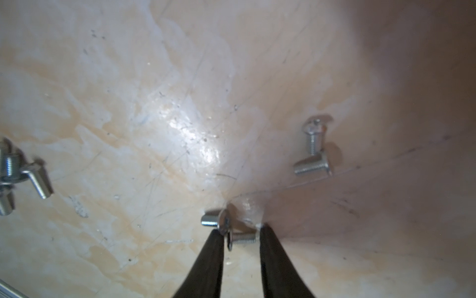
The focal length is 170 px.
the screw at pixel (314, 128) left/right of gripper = Right.
